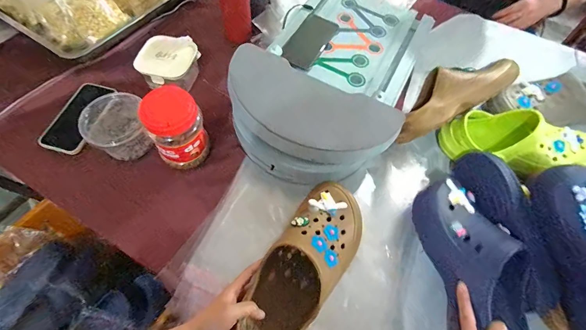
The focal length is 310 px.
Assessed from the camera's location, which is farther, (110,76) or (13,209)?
(13,209)

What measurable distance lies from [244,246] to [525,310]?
432mm

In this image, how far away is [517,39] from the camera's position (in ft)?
2.641

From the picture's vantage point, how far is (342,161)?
531 millimetres

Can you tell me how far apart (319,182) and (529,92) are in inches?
18.97

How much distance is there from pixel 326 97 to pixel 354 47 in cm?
17.8

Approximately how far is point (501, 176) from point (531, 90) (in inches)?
10.70

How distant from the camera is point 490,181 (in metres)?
0.501

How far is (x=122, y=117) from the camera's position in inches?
22.63

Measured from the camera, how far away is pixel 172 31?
0.749m

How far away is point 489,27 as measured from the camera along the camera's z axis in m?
0.816

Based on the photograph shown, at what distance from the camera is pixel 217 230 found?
0.520m

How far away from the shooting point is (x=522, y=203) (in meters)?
0.460

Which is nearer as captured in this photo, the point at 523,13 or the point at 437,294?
the point at 437,294

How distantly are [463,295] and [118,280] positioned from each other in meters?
0.668

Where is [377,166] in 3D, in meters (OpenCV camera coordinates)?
(0.164, 0.003, 0.596)

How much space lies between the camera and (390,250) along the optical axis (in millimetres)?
516

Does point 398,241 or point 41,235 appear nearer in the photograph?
point 398,241

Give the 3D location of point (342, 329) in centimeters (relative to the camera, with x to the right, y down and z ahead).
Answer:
(7.3, 24.6, 45.9)

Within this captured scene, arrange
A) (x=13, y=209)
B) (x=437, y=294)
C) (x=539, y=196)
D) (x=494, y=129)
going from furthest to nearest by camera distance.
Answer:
(x=13, y=209) → (x=494, y=129) → (x=437, y=294) → (x=539, y=196)

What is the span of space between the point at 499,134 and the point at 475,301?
1.238 feet

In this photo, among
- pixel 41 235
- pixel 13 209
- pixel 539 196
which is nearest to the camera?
pixel 539 196

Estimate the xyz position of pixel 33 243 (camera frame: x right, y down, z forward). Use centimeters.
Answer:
(-60.1, 18.1, 71.1)
